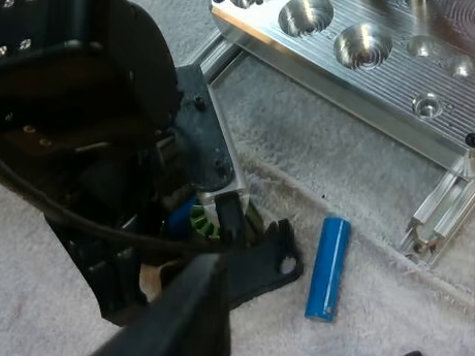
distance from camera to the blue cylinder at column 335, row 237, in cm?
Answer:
40.2
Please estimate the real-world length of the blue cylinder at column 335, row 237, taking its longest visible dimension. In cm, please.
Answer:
6.4
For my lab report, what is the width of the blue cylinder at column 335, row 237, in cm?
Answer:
1.8
